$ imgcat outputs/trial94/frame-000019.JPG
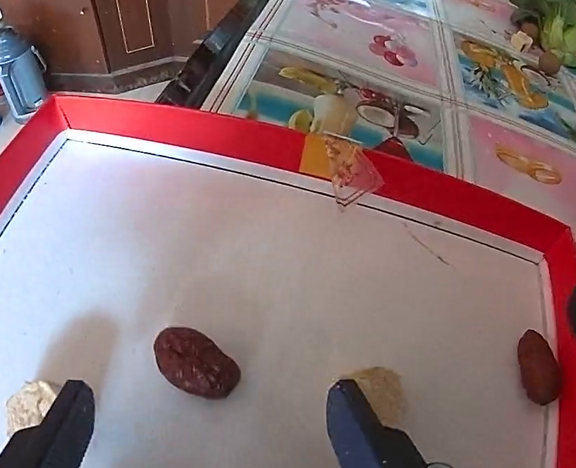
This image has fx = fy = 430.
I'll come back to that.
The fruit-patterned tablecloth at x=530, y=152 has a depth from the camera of 25.5 centimetres.
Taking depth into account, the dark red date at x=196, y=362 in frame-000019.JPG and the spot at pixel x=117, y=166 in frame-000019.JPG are 10.6 centimetres apart.
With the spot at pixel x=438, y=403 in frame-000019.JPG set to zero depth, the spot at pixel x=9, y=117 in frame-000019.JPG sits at 115.1 centimetres.
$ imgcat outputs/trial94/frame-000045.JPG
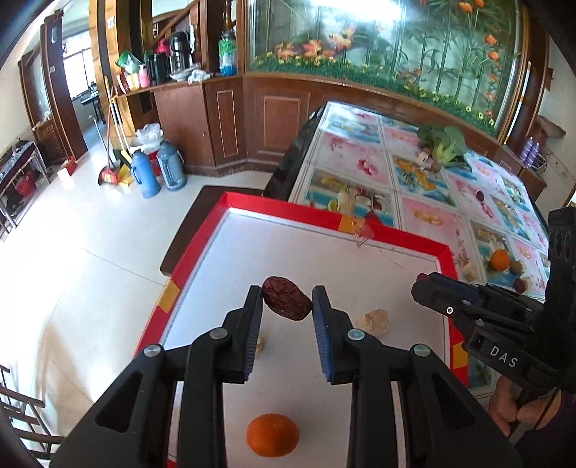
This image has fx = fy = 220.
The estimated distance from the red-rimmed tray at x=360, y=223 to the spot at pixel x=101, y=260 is 141.5 centimetres.
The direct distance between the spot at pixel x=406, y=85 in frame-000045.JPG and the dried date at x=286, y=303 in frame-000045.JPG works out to 137.3 centimetres.
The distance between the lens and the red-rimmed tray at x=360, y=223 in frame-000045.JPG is 20.3 centimetres.
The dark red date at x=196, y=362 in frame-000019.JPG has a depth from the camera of 12.4 centimetres.
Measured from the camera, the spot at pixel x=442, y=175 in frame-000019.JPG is 17.1 centimetres away.
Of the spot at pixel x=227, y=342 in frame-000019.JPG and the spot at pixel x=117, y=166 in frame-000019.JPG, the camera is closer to the spot at pixel x=227, y=342 in frame-000019.JPG.
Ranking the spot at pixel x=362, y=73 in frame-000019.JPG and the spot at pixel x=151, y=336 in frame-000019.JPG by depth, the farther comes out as the spot at pixel x=362, y=73 in frame-000019.JPG.
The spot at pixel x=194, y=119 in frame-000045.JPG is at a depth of 112.8 centimetres.
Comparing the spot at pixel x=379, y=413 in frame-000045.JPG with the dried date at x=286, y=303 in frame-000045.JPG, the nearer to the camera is the spot at pixel x=379, y=413 in frame-000045.JPG.
